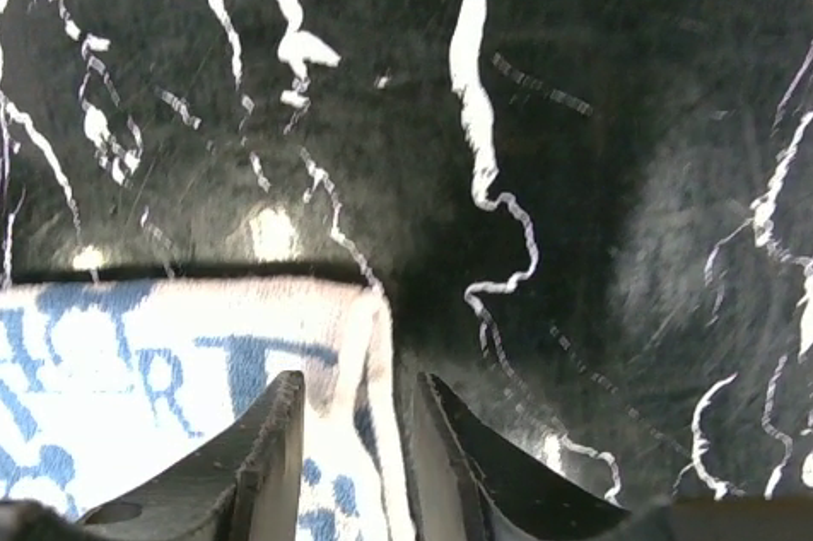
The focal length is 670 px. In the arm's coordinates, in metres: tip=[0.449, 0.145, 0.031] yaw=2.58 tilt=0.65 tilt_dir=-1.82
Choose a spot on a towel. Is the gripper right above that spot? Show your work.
Towel: at (53, 393)
Where the gripper would land: (369, 371)
Error right in the picture ≈ -0.086 m
Error up in the picture ≈ -0.012 m
Picture right, in the arm's axes = (cos(yaw), sin(yaw)) = (cos(2.58), sin(2.58)) = (-0.846, 0.533)
Picture up, in the arm's axes = (-sin(yaw), cos(yaw)) = (-0.533, -0.846)
Move = error right × picture right + error up × picture up = -0.086 × (-0.846, 0.533) + (-0.012) × (-0.533, -0.846) = (0.079, -0.036) m
Target = tip + move = (0.449, 0.145) + (0.079, -0.036) = (0.528, 0.109) m
Distance to move = √(0.079² + (-0.036)²) = 0.087 m
Lined up (within 0.02 m)? 0.087 ≥ 0.02, so no
